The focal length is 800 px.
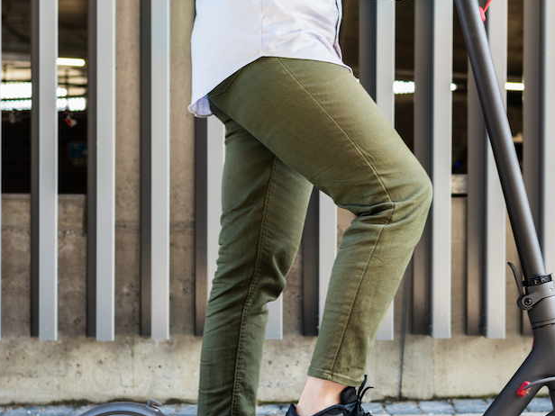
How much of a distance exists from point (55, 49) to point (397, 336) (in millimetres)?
1599

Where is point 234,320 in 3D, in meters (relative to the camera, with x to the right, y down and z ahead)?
(-0.09, 0.24, 1.68)

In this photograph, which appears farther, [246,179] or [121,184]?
[121,184]

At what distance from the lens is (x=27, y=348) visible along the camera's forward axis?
292 cm

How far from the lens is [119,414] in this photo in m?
1.55

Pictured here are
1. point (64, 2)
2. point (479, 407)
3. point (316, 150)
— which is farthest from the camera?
point (64, 2)

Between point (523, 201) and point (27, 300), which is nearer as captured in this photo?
point (523, 201)

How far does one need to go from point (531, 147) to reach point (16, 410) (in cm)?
208

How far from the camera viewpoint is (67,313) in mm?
2912

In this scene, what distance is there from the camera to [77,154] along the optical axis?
10.4m

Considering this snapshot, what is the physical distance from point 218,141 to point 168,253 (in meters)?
0.44

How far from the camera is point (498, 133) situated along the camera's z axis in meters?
1.54

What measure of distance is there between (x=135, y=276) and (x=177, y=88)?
0.70 metres

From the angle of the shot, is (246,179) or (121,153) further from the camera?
(121,153)

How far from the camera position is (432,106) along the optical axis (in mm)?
2895

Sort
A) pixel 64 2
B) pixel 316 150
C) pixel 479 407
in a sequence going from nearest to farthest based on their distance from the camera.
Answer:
pixel 316 150
pixel 479 407
pixel 64 2

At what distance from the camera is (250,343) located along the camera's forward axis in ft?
5.51

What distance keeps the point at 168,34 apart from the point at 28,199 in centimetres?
78

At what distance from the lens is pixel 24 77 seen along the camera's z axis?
47.5 feet

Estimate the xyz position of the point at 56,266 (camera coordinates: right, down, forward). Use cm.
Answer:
(-78, 21, 284)

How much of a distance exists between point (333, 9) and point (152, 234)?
58.1 inches

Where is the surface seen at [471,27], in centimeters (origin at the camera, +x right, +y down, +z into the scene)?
(37, -34, 154)

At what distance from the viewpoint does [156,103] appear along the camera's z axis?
2884mm
